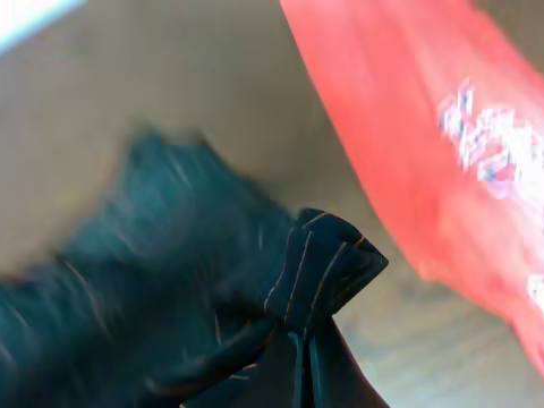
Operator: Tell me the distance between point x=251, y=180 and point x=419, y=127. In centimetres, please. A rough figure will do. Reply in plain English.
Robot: They're about 18 cm apart.
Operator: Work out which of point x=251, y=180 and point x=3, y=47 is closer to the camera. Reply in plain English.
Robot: Going with point x=251, y=180.
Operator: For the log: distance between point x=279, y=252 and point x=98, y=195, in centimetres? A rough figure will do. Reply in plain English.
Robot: About 21 cm apart.
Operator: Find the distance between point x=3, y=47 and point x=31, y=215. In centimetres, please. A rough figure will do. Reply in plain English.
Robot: Around 24 cm, point to point.
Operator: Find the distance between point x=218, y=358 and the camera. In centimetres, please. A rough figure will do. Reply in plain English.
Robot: The depth is 35 cm.
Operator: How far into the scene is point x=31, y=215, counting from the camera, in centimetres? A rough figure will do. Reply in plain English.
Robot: Approximately 42 cm.
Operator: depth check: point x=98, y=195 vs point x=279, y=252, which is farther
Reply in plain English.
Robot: Point x=98, y=195 is the more distant one.
